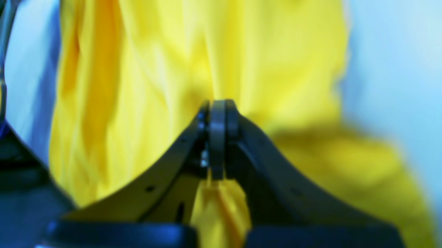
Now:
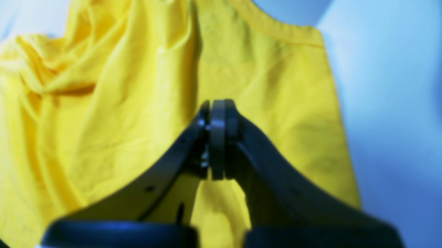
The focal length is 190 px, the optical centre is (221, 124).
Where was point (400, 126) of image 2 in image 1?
out of view
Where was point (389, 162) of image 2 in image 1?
out of view
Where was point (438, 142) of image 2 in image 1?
out of view
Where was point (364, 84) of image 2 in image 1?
out of view
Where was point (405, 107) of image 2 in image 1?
out of view
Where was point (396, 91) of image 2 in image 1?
out of view
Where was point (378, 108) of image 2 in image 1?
out of view
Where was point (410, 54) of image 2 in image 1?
out of view
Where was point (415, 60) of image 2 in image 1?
out of view
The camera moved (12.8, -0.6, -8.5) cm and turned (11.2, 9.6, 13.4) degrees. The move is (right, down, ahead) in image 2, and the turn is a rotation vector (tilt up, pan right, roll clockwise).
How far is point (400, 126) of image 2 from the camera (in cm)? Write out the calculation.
In image 1: out of view, so can't triangulate
Depth ≈ 15.1 cm
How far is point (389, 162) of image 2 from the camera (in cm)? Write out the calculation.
In image 1: out of view, so can't triangulate
Depth ≈ 15.1 cm
